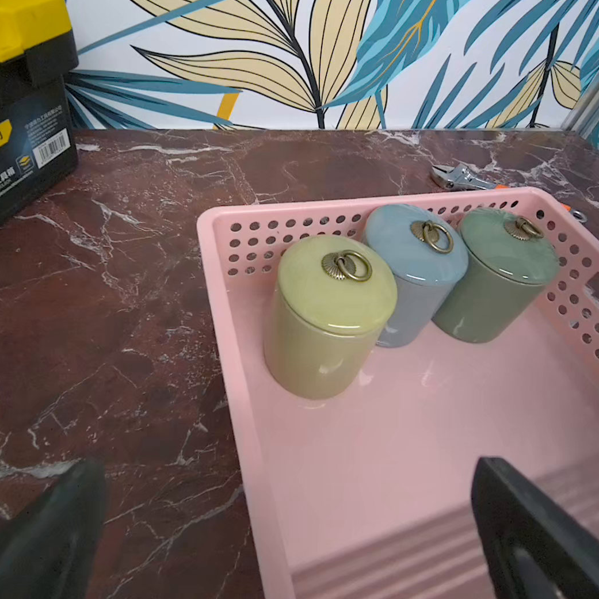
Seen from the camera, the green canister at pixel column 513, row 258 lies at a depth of 0.293 m.
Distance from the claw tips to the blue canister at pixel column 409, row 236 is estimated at 0.216 m.
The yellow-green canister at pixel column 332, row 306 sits 0.230 m from the camera.
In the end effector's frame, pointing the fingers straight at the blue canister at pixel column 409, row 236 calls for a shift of 0.089 m right and 0.028 m down.
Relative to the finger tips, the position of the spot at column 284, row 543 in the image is lower.
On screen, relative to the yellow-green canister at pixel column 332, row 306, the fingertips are lower.
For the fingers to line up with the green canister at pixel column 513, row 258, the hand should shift 0.171 m right.
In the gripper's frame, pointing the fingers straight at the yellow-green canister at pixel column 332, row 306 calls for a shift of 0.027 m right and 0.041 m down.
